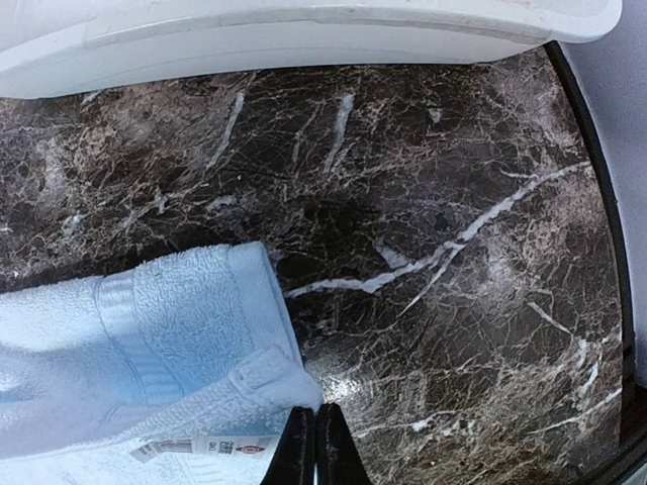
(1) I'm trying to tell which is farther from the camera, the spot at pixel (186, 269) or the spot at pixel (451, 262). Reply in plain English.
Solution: Given the spot at pixel (186, 269) and the spot at pixel (451, 262), the farther one from the lens is the spot at pixel (451, 262).
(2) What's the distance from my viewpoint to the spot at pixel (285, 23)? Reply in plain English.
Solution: Relative to the camera, the spot at pixel (285, 23) sits at a depth of 9.7 centimeters.
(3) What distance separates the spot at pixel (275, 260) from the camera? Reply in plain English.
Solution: From the viewpoint of this photo, the spot at pixel (275, 260) is 16.0 centimeters away.
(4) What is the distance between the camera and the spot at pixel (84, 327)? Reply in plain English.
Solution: Seen from the camera, the spot at pixel (84, 327) lies at a depth of 14.1 centimeters.
